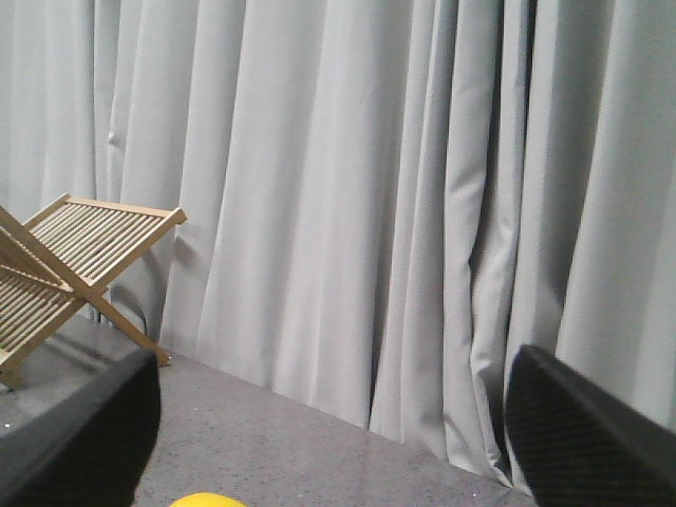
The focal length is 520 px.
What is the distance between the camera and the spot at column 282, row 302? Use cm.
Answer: Approximately 86.4 cm
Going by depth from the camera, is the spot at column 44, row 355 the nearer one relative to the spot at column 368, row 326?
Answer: Nope
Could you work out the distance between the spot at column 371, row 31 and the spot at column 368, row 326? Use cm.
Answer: Approximately 41.5 cm
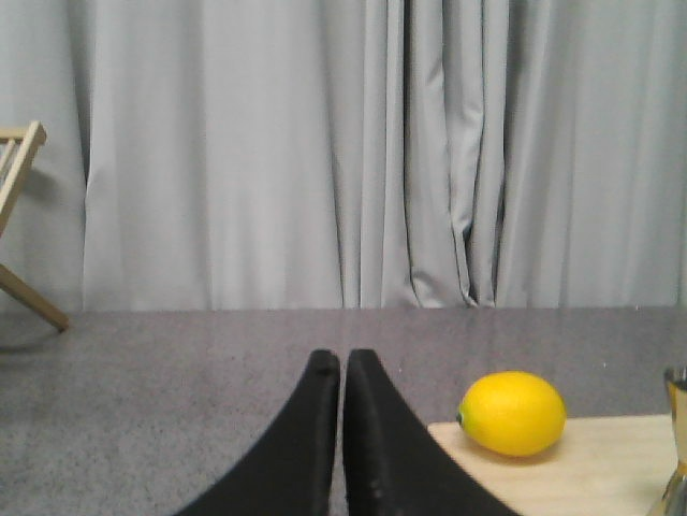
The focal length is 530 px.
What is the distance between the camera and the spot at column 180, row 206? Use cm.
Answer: Approximately 74.8 cm
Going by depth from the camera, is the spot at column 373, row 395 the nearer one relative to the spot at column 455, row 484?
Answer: Nope
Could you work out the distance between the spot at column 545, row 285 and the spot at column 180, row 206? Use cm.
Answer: Approximately 56.8 cm
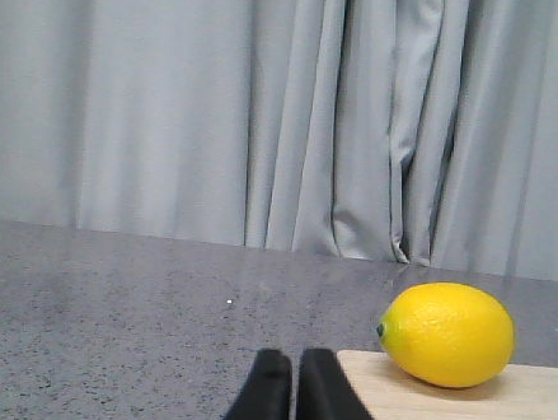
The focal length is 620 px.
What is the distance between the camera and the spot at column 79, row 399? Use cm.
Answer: Approximately 36.7 cm
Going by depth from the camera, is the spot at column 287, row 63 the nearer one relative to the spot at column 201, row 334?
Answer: Nope
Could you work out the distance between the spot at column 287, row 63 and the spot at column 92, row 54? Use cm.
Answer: Approximately 22.4 cm
